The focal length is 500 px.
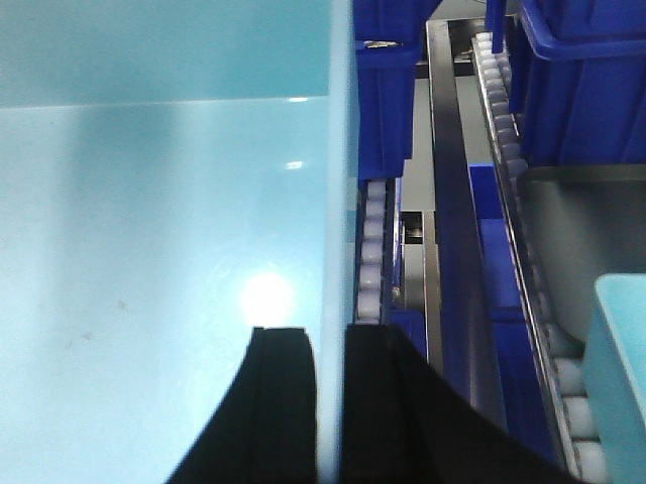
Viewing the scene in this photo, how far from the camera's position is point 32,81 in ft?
0.75

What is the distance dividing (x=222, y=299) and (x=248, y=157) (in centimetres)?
6.1

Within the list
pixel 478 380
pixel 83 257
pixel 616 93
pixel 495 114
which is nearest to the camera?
pixel 83 257

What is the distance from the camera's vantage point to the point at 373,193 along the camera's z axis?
1.998 ft

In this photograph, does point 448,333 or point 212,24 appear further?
point 448,333

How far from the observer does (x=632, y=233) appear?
50.1cm

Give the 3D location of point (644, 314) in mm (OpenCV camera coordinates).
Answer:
(235, 65, 368)

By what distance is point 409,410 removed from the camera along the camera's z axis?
0.277ft

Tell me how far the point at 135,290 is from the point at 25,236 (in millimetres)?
70

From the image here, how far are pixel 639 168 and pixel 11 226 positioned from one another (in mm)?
596

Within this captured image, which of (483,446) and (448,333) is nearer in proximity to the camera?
(483,446)

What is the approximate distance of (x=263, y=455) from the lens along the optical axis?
0.08 meters

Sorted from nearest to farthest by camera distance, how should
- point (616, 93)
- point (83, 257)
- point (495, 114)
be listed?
point (83, 257) → point (616, 93) → point (495, 114)

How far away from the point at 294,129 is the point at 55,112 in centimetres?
12.0

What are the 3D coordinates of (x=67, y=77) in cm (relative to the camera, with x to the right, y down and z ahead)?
(-11.4, -6.7, 22.5)

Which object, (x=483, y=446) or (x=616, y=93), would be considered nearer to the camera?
(x=483, y=446)

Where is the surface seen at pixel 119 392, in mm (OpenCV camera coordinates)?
(-83, 68, 205)

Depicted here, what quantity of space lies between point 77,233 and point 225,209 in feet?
0.24

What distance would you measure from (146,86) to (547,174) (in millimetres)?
486

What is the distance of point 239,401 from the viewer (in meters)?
0.09

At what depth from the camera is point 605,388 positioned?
35.1 centimetres

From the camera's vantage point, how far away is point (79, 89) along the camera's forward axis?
229mm

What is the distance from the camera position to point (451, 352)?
42.0 cm
